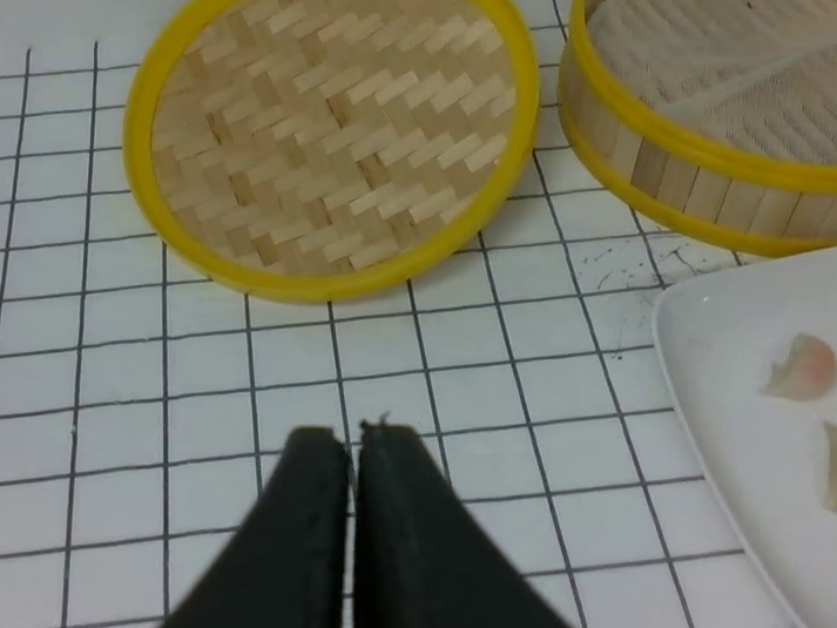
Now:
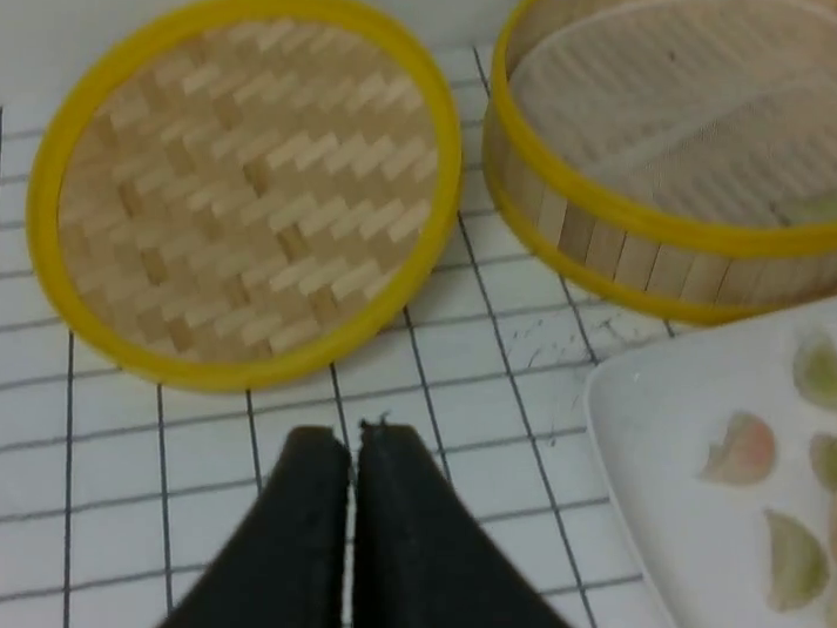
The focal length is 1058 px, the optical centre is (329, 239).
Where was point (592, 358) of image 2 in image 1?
[660, 283]
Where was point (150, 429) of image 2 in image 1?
[239, 331]
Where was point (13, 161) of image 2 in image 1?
[108, 91]
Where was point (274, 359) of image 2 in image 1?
[354, 275]
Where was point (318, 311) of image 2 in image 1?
[397, 233]
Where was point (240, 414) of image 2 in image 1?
[321, 323]
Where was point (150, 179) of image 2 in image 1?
[238, 109]
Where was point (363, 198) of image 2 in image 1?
[442, 132]
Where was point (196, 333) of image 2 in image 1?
[281, 250]
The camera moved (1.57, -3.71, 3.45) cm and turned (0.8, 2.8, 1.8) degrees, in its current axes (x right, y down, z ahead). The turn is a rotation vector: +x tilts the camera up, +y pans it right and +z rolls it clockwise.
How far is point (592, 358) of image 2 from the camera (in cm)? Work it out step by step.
In image 1: (660, 283)
Lens distortion: small
With the camera's turn undone = (660, 283) rotated by (-0.8, -2.8, -1.8) degrees = (606, 288)
Parallax in y = 288 - 358 = -70 px
Pixels from centre = 288 - 239 = 49 px
Depth = (focal length · move down - pixels from centre · move ahead) / parallax = (1058 · (-3.71) - 49 · 3.45) / (-70) = (-3925.18 - 169.05) / (-70) = -4094.23 / (-70) = 58.5 cm
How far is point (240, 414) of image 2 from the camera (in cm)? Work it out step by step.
In image 1: (321, 323)
Lens distortion: small
With the camera's turn undone = (321, 323) rotated by (-0.8, -2.8, -1.8) degrees = (272, 339)
Parallax in y = 339 - 414 = -75 px
Pixels from centre = 339 - 239 = 100 px
Depth = (focal length · move down - pixels from centre · move ahead) / parallax = (1058 · (-3.71) - 100 · 3.45) / (-75) = (-3925.18 - 345) / (-75) = -4270.18 / (-75) = 56.9 cm
